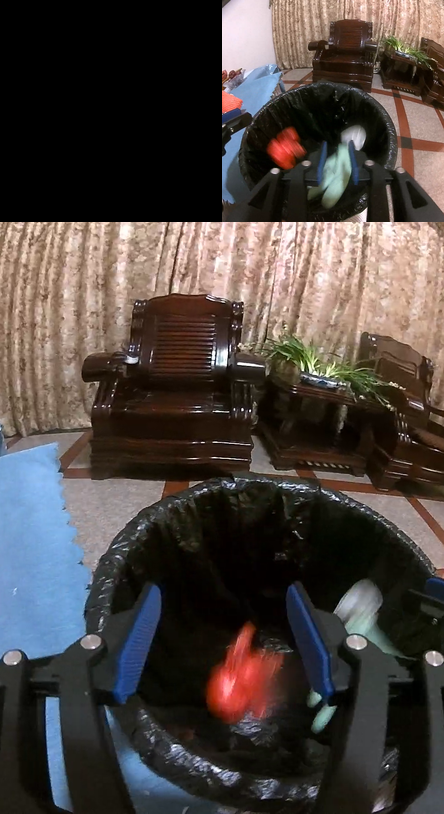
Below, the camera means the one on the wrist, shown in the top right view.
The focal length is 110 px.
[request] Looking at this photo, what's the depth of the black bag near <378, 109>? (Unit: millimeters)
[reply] 220
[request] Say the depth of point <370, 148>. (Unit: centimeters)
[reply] 23.6
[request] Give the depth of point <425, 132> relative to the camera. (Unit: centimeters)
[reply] 72.3
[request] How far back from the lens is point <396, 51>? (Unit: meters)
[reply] 1.059
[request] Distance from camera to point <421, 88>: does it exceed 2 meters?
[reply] no
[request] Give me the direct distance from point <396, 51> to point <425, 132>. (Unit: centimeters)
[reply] 107.8
